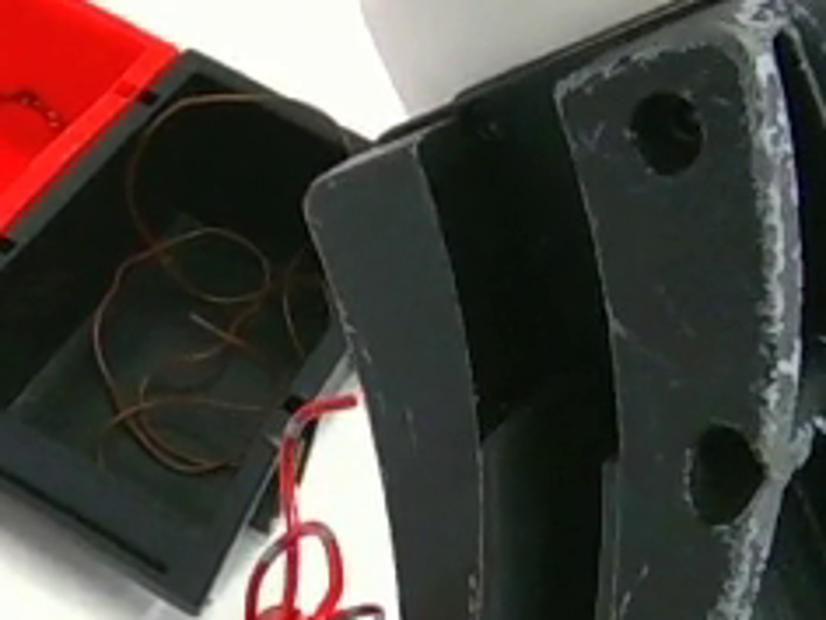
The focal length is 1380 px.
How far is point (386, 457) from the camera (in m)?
0.166
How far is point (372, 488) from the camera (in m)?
0.521
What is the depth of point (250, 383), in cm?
53.2
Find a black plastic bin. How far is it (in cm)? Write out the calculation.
Pixel: (127, 411)
Edges: (42, 509), (296, 102)
Span in pixels = √((296 - 42)² + (509 - 102)²) = 480 px
True span ≈ 17.8 cm
Depth = focal length · true span / span in pixels = 1380 · 17.8 / 480 = 51.2 cm
